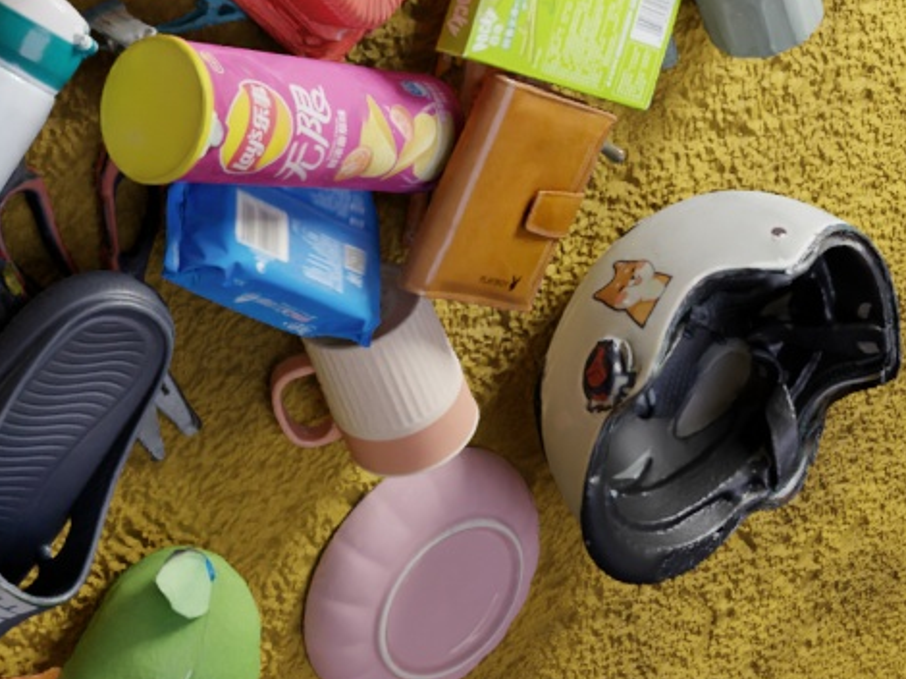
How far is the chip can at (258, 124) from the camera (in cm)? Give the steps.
Edge pixels: (99, 108), (457, 120)
Actual span across the view ≈ 18.6 cm
Apparent span = √((457 − 99)² + (120 − 108)²) = 358 px
Focal length ≈ 1770 px
Depth = focal length × actual span / apparent span = 1770 × 18.6 / 358 = 92.0 cm
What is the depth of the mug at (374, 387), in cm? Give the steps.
Edge pixels: (287, 438), (434, 306)
Actual span across the view ≈ 11.9 cm
Apparent span = √((434 − 287)² + (438 − 306)²) = 198 px
Depth = focal length × actual span / apparent span = 1770 × 11.9 / 198 = 106.4 cm
